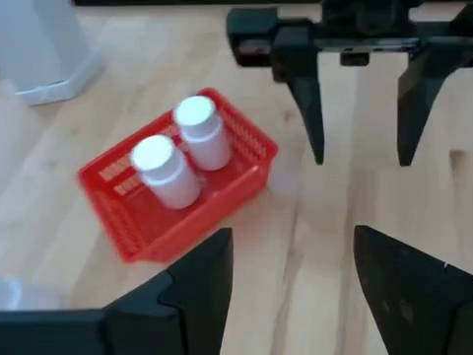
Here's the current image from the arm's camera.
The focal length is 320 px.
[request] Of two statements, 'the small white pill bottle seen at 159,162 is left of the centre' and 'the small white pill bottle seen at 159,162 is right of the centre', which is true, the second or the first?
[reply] the first
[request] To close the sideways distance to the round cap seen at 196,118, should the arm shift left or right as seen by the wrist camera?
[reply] left
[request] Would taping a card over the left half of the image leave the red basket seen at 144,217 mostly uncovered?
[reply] no
